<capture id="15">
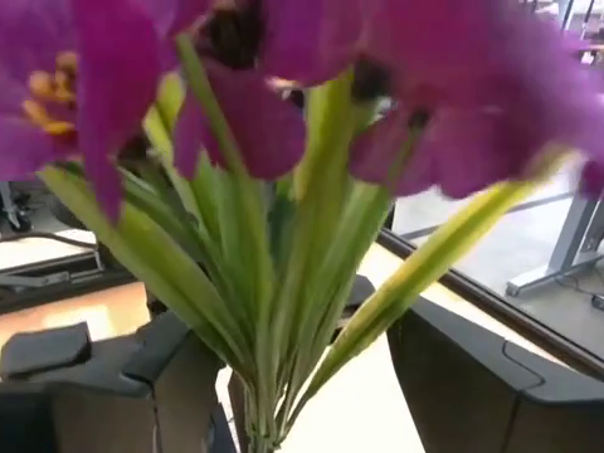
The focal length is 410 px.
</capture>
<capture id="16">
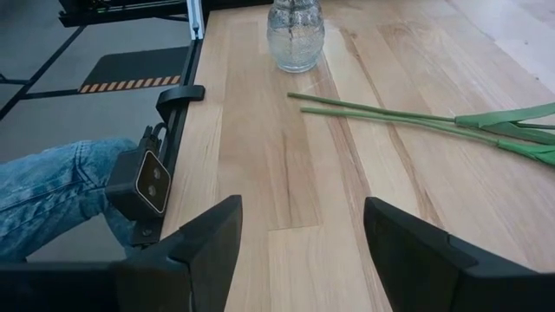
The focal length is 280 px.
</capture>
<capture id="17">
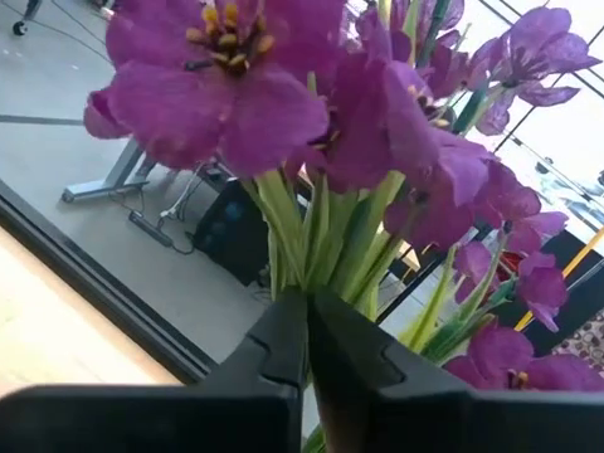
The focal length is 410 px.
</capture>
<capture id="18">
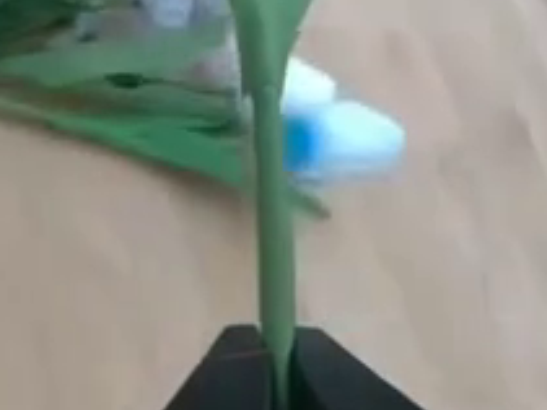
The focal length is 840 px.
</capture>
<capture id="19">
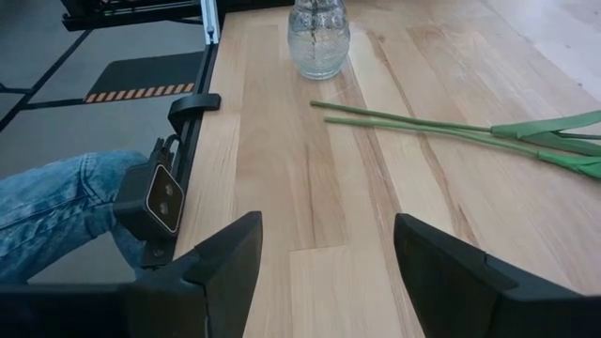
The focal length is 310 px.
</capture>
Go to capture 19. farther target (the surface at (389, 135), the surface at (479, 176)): the surface at (389, 135)
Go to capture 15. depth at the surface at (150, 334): 71mm
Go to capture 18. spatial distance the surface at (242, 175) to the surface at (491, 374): 142mm
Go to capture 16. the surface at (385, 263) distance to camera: 88mm
